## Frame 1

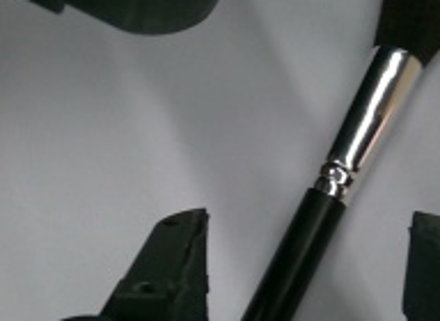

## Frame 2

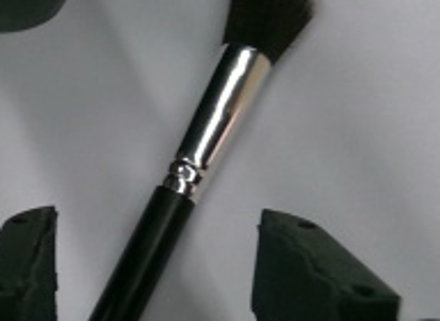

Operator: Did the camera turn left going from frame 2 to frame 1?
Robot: Yes.
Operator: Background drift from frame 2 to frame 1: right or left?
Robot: Right.
